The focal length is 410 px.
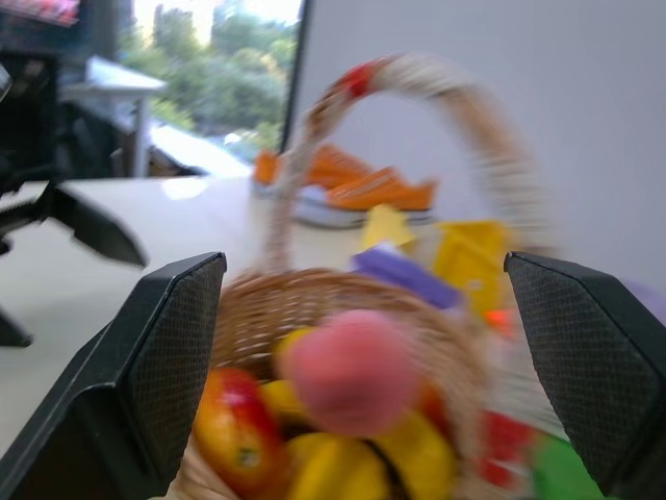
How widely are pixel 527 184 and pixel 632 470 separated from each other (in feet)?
0.31

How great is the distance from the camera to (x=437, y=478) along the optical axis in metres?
0.23

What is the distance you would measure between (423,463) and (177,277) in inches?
8.14

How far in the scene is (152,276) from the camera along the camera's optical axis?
0.08 m

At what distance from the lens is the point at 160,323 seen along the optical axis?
6.5cm

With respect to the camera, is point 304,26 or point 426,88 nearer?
point 426,88

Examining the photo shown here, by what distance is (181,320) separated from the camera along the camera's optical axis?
0.07 metres

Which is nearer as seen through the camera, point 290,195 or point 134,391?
point 134,391

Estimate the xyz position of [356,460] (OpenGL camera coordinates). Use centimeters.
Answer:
(1.6, -11.7, -22.7)

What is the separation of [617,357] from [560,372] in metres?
0.02

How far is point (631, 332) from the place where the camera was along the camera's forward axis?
63 mm

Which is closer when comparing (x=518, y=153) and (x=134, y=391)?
(x=134, y=391)

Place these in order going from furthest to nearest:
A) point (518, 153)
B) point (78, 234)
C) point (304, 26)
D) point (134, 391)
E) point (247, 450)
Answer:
point (304, 26)
point (78, 234)
point (247, 450)
point (518, 153)
point (134, 391)

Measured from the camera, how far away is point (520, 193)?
13.7 centimetres

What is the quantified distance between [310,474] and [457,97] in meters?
0.19

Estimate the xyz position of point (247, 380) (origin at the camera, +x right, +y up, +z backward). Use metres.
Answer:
(-0.043, -0.071, -0.221)

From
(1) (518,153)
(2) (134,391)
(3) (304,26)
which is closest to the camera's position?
(2) (134,391)

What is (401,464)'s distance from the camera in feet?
0.75

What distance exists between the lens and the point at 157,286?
7.2 cm

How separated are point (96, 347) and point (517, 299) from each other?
8.9cm

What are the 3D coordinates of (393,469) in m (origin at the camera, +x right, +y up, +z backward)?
(0.038, -0.125, -0.232)

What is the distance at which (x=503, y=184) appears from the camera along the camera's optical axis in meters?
0.14

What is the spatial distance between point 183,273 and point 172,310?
0.01 metres
